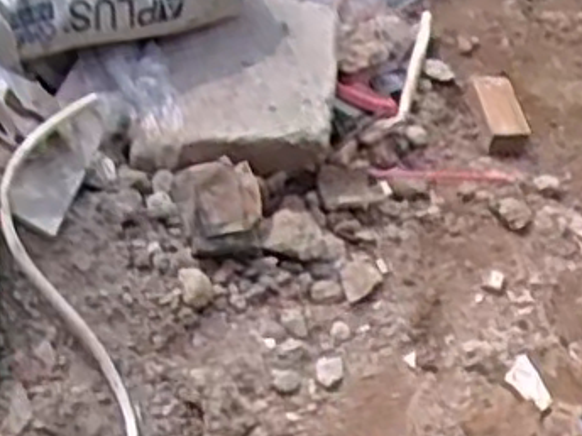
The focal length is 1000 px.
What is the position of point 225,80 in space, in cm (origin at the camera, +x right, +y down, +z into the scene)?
(-6.6, -14.1, 102.2)

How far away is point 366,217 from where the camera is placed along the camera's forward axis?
1054 mm

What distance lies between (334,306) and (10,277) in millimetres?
317

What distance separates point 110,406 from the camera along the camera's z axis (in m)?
0.862

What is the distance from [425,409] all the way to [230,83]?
0.377 m

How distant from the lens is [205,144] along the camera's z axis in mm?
990

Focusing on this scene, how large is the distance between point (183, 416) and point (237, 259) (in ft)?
0.535

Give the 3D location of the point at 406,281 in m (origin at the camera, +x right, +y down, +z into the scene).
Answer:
(0.120, 0.065, 1.033)

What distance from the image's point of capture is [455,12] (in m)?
1.364

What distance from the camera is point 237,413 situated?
888mm

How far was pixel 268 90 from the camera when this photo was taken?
103.3 cm

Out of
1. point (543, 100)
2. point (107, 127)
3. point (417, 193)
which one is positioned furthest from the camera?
point (543, 100)

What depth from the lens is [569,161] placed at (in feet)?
4.005

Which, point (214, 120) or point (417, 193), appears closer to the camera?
point (214, 120)

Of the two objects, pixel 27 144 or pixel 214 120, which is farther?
pixel 214 120

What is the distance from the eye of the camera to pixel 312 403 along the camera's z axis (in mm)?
925

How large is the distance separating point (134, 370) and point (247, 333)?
0.118 m

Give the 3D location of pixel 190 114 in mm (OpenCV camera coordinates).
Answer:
(-99, -103, 994)

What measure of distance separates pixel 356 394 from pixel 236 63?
36.0 cm

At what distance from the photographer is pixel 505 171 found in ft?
3.850

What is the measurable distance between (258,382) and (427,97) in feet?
1.565

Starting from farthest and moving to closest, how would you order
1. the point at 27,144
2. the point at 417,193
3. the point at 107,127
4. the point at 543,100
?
the point at 543,100 > the point at 417,193 > the point at 107,127 > the point at 27,144
